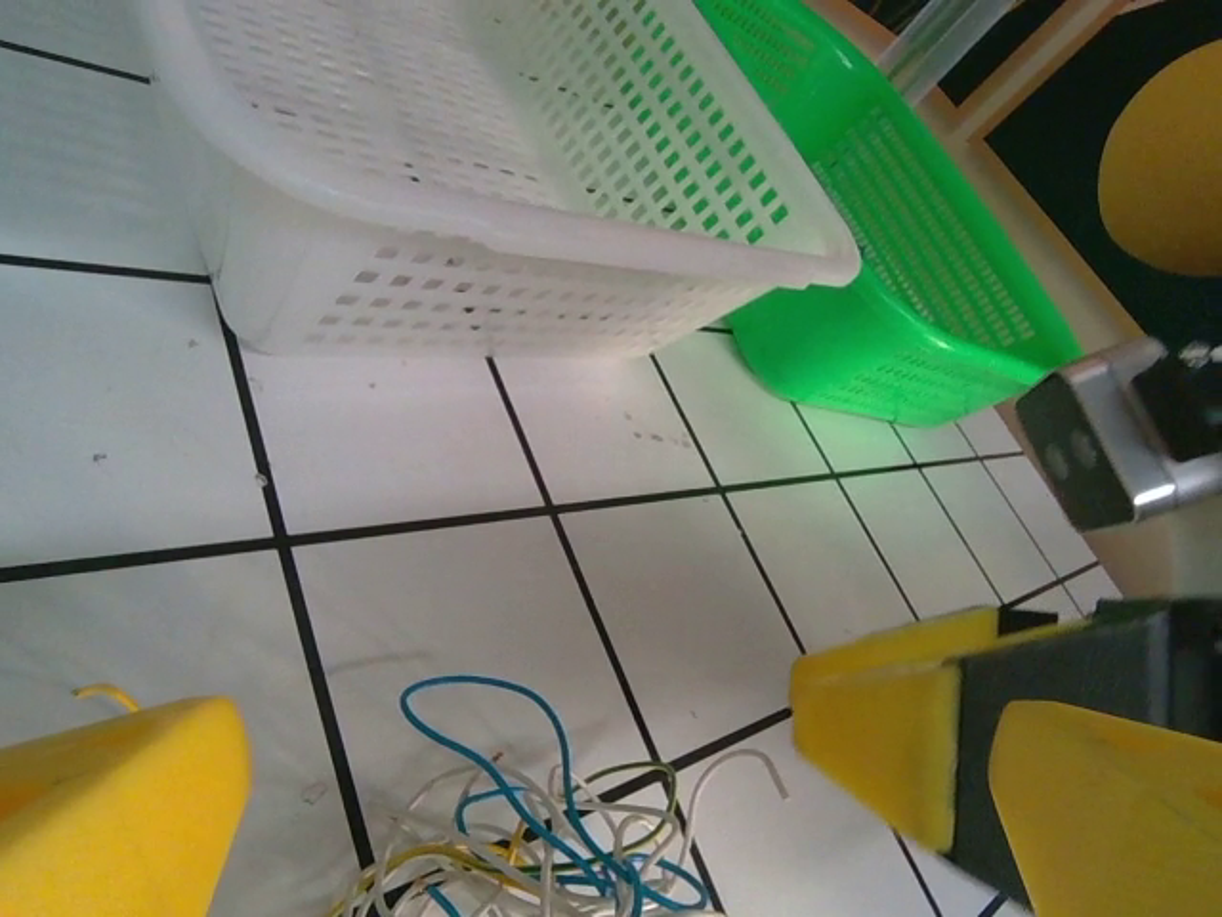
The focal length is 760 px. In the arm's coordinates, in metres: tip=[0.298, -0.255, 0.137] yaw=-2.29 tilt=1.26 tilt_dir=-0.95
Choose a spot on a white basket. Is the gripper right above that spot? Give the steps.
White basket: pixel (422, 191)
Where the gripper would land: (300, 916)
Error right in the image ≈ -0.039 m (as if seen from straight overhead; perspective puts the point's pixel right of the landing spot)
Error up in the image ≈ 0.120 m
Image right, in the arm's axes = (cos(yaw), sin(yaw)) = (cos(-2.29), sin(-2.29)) = (-0.659, -0.752)
Image up, in the arm's axes = (-sin(yaw), cos(yaw)) = (0.752, -0.659)
Move = error right × image right + error up × image up = -0.039 × (-0.659, -0.752) + 0.120 × (0.752, -0.659) = (0.116, -0.050) m
Target = tip + move = (0.298, -0.255) + (0.116, -0.050) = (0.414, -0.305) m
Length of the move = √(0.116² + (-0.050)²) = 0.126 m
Lined up (within 0.02 m)? 0.126 ≥ 0.02, so no
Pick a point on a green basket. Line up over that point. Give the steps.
Green basket: pixel (913, 367)
Where the gripper would land: (300, 916)
Error right in the image ≈ 0.222 m
Error up in the image ≈ 0.258 m
Image right, in the arm's axes = (cos(yaw), sin(yaw)) = (cos(-2.29), sin(-2.29)) = (-0.659, -0.752)
Image up, in the arm's axes = (-sin(yaw), cos(yaw)) = (0.752, -0.659)
Move = error right × image right + error up × image up = 0.222 × (-0.659, -0.752) + 0.258 × (0.752, -0.659) = (0.048, -0.337) m
Target = tip + move = (0.298, -0.255) + (0.048, -0.337) = (0.346, -0.592) m
Length of the move = √(0.048² + (-0.337)²) = 0.340 m
Lined up before the move (within 0.02 m)? 0.340 ≥ 0.02, so no
